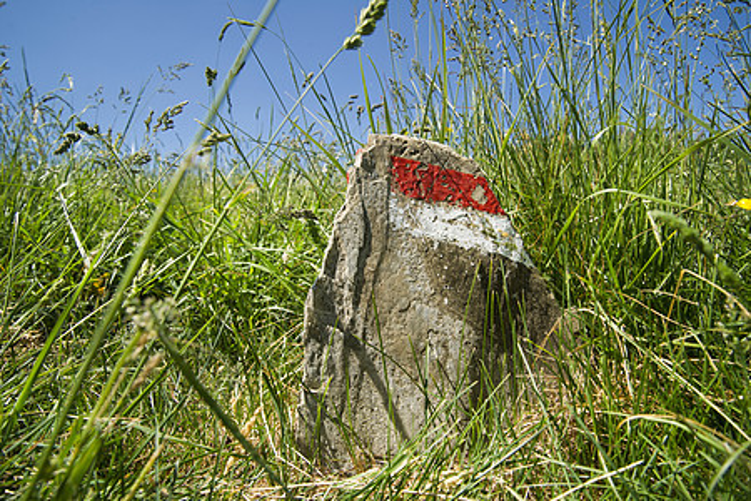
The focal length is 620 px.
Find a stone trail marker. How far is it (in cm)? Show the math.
Pixel: (413, 303)
Edge pixels: (356, 463), (459, 156)
Size in pixels = √((459 - 356)² + (463 - 156)²) = 324 px
True size ≈ 35.0 cm
Distance from the camera = focal length · true size / size in pixels = 620 · 35.0 / 324 = 67.0 cm
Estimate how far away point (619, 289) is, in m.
0.676
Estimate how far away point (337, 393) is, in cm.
66.1
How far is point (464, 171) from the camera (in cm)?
72.0
